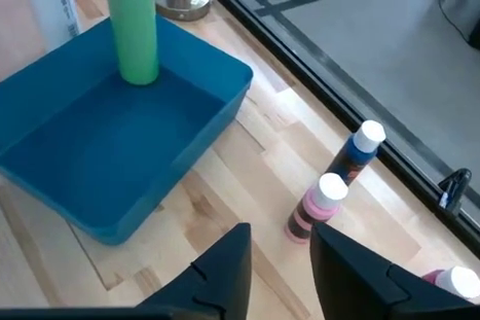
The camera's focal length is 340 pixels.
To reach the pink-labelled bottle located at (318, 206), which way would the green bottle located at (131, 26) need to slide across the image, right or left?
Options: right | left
right
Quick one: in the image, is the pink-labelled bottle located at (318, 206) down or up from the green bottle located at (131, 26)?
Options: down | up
down
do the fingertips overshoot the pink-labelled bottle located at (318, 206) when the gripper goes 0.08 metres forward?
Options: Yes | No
No
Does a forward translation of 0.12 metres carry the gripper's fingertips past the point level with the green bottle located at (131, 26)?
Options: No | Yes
No
